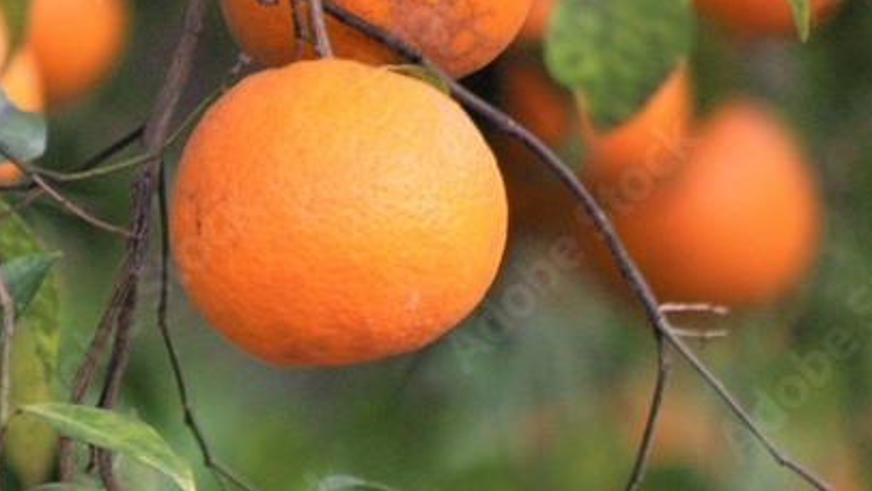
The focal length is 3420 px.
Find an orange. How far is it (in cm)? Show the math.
Location: (334, 214)
Opposite edges: (171, 218), (502, 209)
Apparent size = √((502 − 171)² + (218 − 209)²) = 331 px
Real size ≈ 6.9 cm
Depth = focal length × real size ÷ apparent size = 3420 × 6.9 ÷ 331 = 71.3 cm
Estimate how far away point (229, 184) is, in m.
0.711
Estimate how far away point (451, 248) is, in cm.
71.0
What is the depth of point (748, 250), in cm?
106.3
